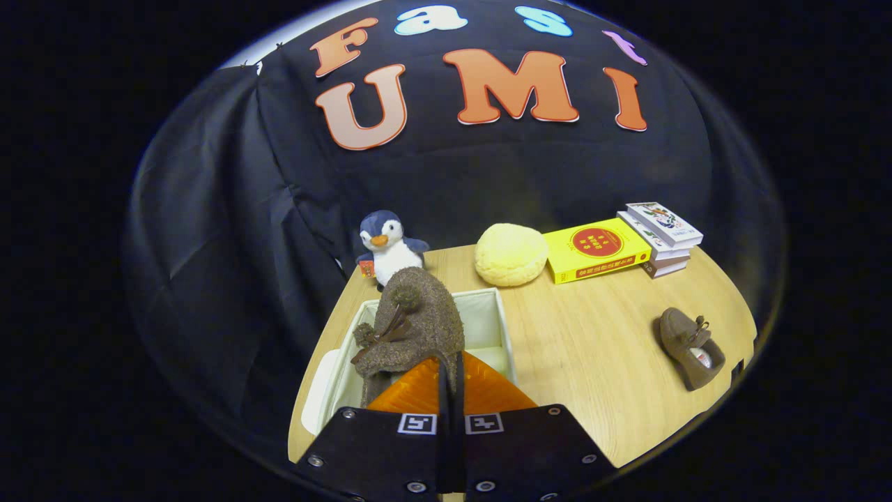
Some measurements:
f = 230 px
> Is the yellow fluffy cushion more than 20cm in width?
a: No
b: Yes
a
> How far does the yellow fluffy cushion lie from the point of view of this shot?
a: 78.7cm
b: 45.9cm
b
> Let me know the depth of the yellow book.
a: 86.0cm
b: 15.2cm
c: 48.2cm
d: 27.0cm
c
